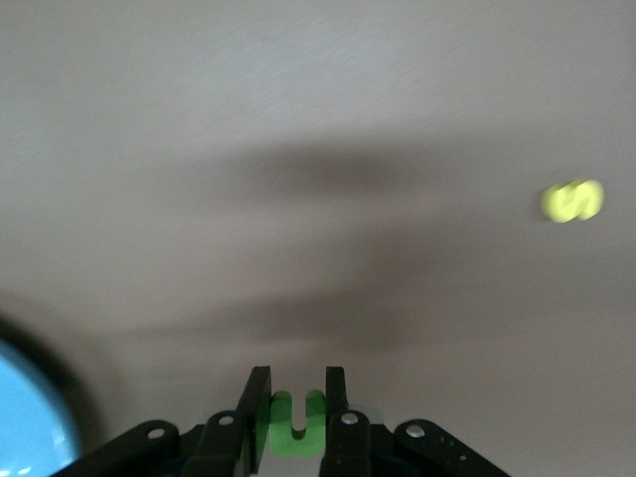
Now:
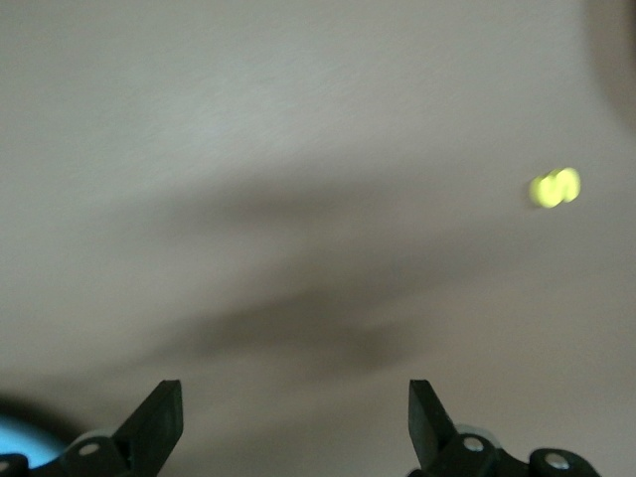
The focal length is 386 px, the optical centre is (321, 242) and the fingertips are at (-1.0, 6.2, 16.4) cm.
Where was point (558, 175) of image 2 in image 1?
[578, 187]
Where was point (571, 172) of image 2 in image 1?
[595, 186]
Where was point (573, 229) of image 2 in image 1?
[584, 249]
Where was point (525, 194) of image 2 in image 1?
[536, 202]
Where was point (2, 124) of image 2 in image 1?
out of view
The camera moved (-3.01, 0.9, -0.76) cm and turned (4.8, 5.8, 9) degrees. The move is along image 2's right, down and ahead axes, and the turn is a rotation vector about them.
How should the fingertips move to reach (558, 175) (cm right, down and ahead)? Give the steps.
In image 1: (578, 187)
Lens distortion: small
Without the rotation = (578, 187) rotated by (-4.8, -5.8, -9) degrees = (514, 188)
Shift in x = 514 − 558 = -44 px
Pixels from centre = 514 − 321 = 193 px
Depth = (focal length × move right − pixels from centre × move ahead) / shift = (386 × (-3.01) − 193 × (-0.76)) / (-44) = (-1161.86 − (-146.68)) / (-44) = -1015.18 / (-44) = 23.1 cm
Right of the camera ≈ 14.4 cm
Down from the camera ≈ -4.0 cm
Offset = (right, down, depth) − fingertips = (14.4, -4.0, 23.1) − (-1.0, 6.2, 16.4) = (15.4, -10.2, 6.7) cm
Between the fingers? no
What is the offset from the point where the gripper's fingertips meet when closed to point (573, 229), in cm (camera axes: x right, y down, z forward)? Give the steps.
In image 1: (584, 249)
Lens distortion: small
Without the rotation = (584, 249) rotated by (-4.8, -5.8, -9) degrees = (531, 244)
Shift in x = 531 − 573 = -42 px
Pixels from centre = 531 − 321 = 210 px
Depth = (focal length × move right − pixels from centre × move ahead) / shift = (386 × (-3.01) − 210 × (-0.76)) / (-42) = (-1161.86 − (-159.6)) / (-42) = -1002.26 / (-42) = 23.9 cm
Right of the camera ≈ 15.9 cm
Down from the camera ≈ -0.9 cm
Offset = (right, down, depth) − fingertips = (15.9, -0.9, 23.9) − (-1.0, 6.2, 16.4) = (16.9, -7.1, 7.5) cm
Between the fingers? no
